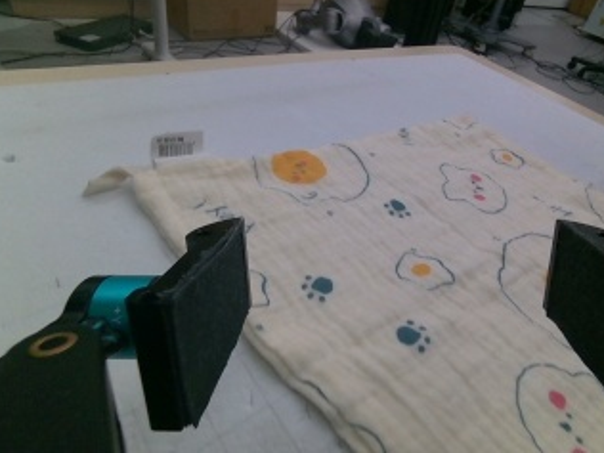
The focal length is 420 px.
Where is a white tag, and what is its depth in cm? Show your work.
Position in the image: (176, 146)
Endpoints: (152, 151), (200, 140)
Span in pixels = sqrt((200 - 152)^2 + (151 - 140)^2) = 49 px
Actual span: about 3.0 cm
Distance = focal length * actual span / span in pixels = 420 * 3.0 / 49 = 25.7 cm
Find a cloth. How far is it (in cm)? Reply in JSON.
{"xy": [400, 218], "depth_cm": 25.5}
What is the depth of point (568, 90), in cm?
280.9
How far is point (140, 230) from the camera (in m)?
0.20
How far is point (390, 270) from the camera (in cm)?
21.8
